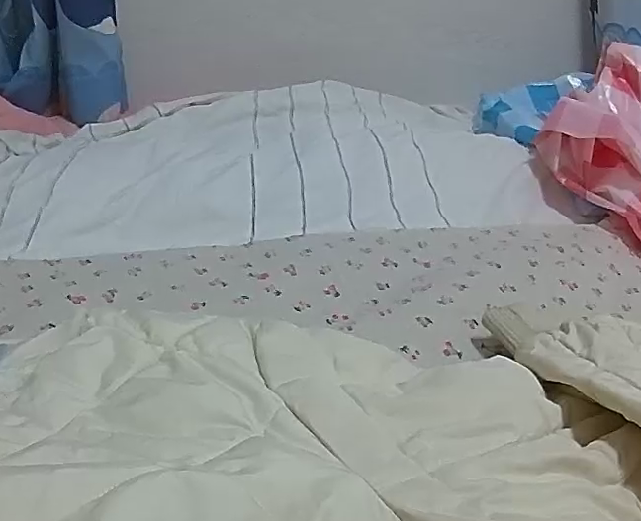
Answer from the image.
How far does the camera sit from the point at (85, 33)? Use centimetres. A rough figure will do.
around 85cm
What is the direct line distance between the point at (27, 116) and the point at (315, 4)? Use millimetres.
around 511mm
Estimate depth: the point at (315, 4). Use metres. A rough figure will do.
around 1.00m
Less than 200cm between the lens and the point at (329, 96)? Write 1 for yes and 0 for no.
1
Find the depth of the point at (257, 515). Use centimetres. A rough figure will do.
around 21cm
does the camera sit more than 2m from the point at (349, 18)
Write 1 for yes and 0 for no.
0
